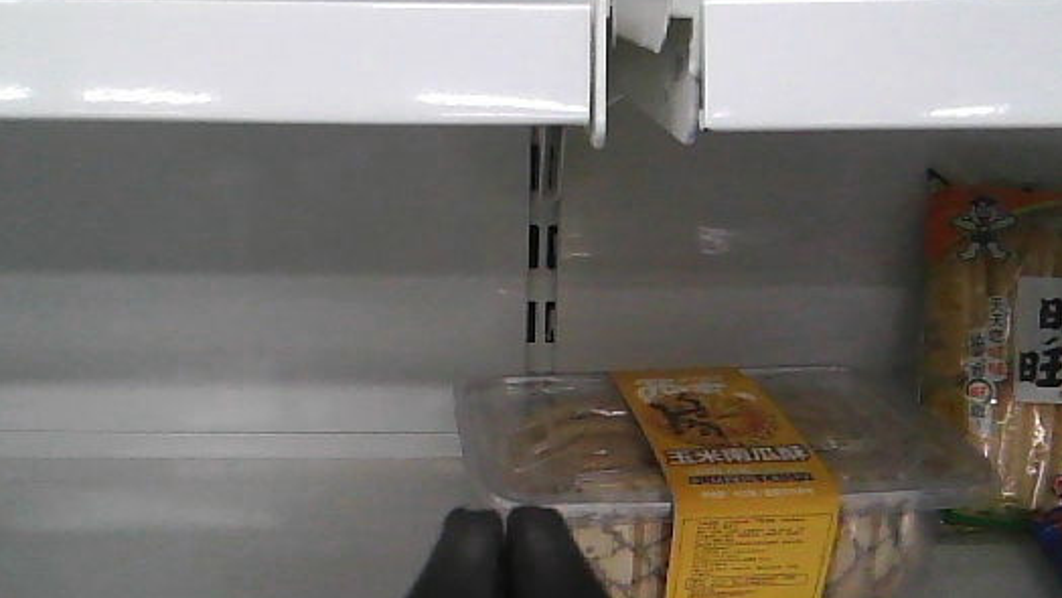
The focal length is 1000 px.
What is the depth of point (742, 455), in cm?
45.6
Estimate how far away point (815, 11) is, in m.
0.21
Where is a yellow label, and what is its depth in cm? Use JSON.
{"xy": [756, 499], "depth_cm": 42.9}
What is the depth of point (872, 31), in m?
0.21
